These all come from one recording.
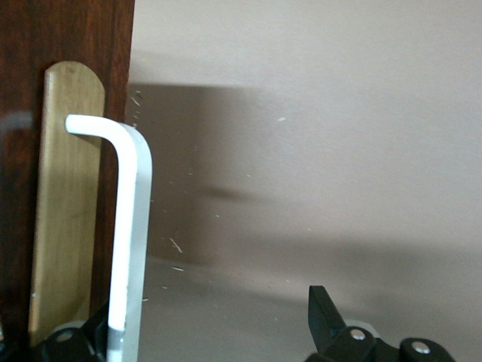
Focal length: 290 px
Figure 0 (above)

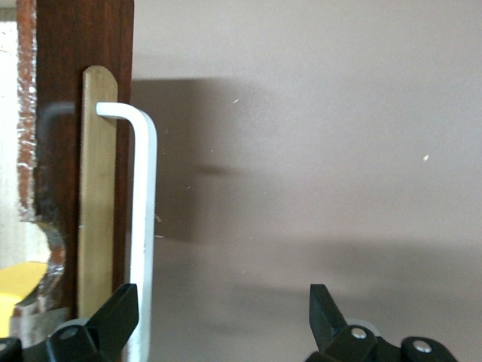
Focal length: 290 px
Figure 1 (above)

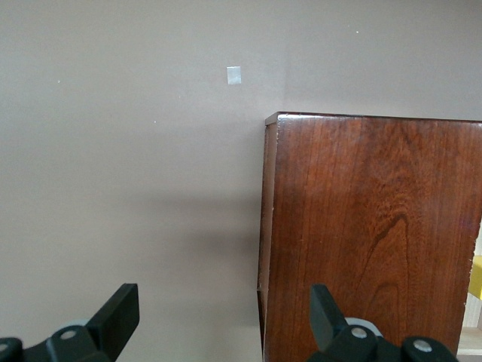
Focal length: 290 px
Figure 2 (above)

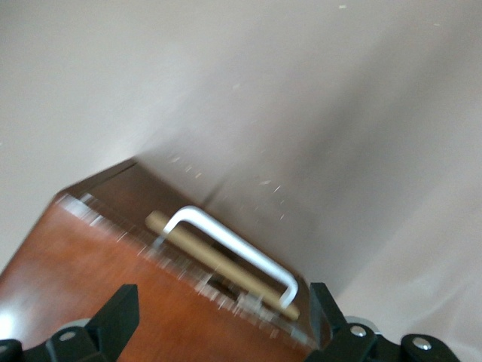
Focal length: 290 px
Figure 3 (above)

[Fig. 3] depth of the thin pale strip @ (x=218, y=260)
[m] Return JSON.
{"estimate_m": 0.304}
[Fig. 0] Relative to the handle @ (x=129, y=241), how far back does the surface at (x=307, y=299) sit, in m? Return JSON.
{"estimate_m": 0.150}
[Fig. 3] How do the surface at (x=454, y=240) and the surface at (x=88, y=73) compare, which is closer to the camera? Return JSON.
{"estimate": "surface at (x=88, y=73)"}
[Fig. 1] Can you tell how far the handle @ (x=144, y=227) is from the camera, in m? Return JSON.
{"estimate_m": 0.155}
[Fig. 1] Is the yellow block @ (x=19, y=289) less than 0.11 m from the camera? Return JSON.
{"estimate": false}
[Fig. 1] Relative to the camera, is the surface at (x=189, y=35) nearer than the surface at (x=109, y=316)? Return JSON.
{"estimate": false}
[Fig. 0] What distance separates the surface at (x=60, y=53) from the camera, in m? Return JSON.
{"estimate_m": 0.115}
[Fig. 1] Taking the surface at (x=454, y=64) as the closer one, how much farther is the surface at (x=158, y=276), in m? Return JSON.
{"estimate_m": 0.069}
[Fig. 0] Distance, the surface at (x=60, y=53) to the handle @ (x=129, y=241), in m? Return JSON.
{"estimate_m": 0.080}
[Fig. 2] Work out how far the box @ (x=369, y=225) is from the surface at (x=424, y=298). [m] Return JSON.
{"estimate_m": 0.125}
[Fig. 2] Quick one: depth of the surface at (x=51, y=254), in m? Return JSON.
{"estimate_m": 0.574}
